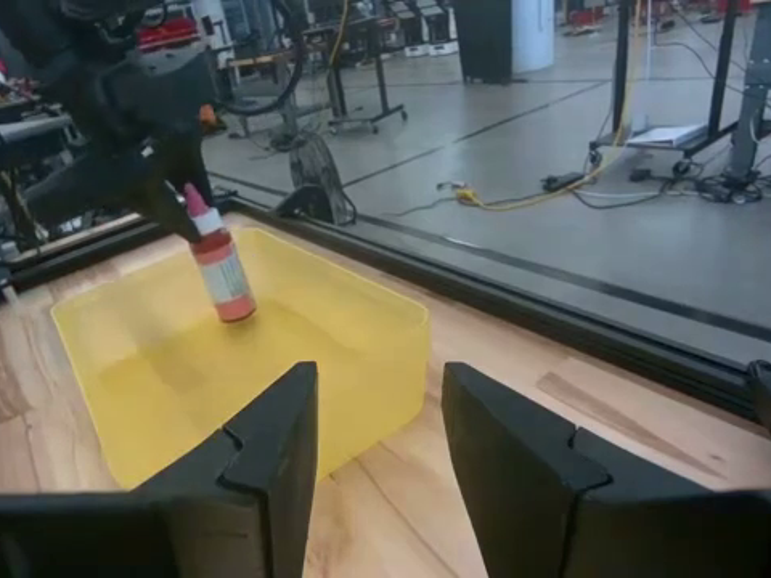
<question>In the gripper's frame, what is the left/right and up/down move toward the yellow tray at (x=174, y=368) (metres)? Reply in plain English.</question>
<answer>Aligning the claw with the yellow tray at (x=174, y=368) in gripper coordinates takes 0.139 m left and 0.151 m down.</answer>
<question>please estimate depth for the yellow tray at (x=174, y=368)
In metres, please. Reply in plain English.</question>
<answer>I'd estimate 0.423 m.</answer>
